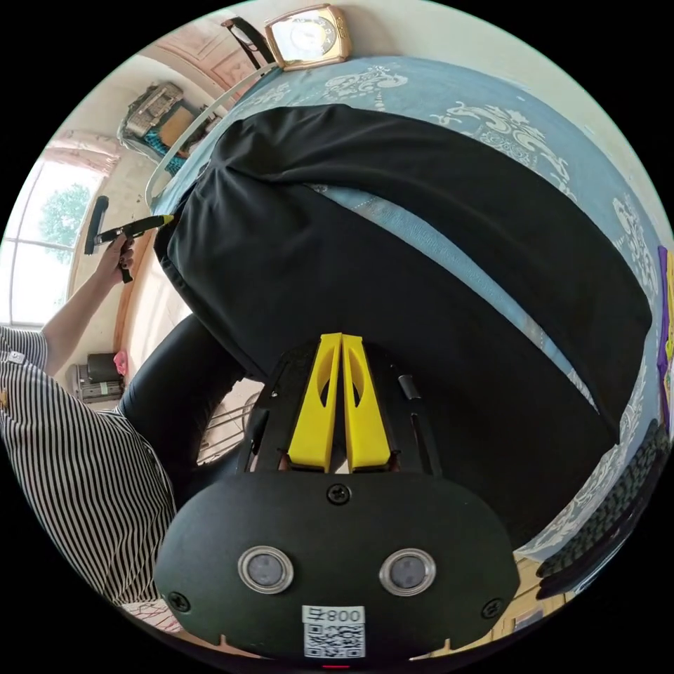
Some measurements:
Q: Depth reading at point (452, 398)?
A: I'd estimate 160 millimeters.
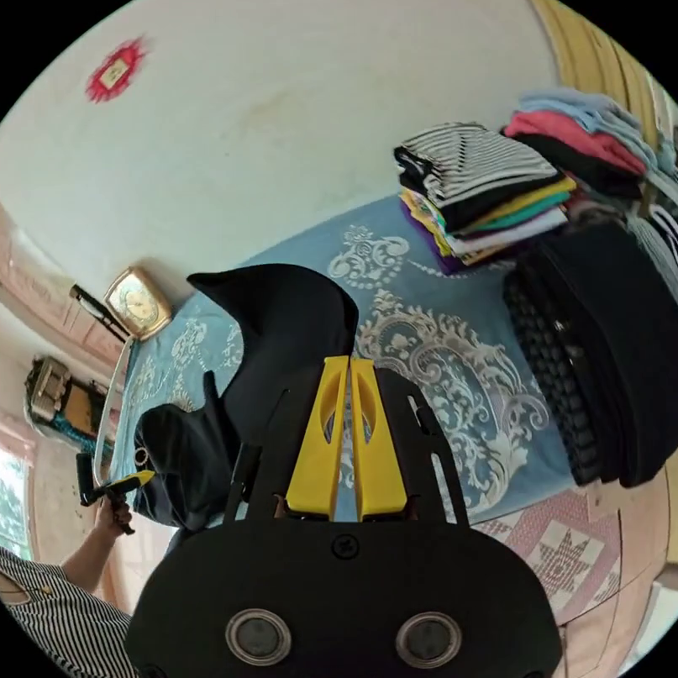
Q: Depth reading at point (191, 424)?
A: I'd estimate 531 millimeters.
